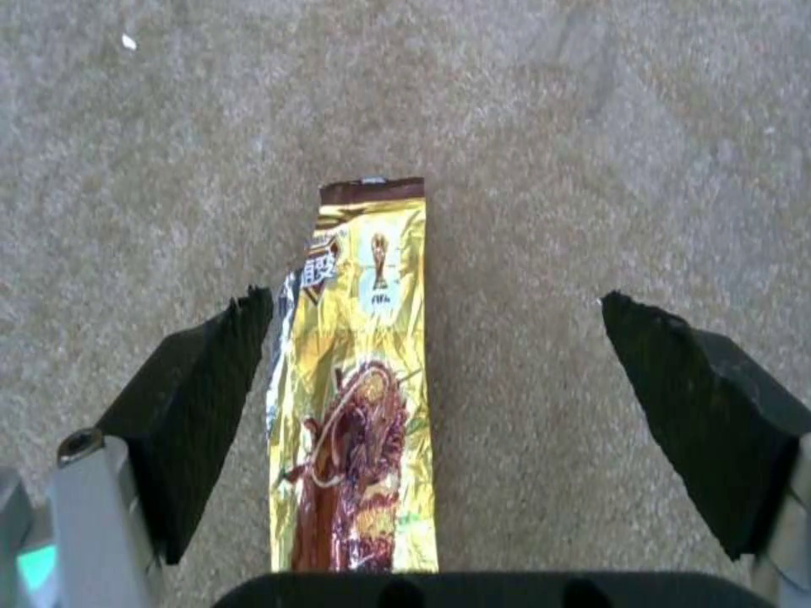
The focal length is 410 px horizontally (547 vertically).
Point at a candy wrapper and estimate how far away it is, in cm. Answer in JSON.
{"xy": [347, 393], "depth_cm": 17.3}
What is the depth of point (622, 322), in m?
0.115
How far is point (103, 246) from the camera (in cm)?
19.9
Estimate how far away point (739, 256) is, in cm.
21.8
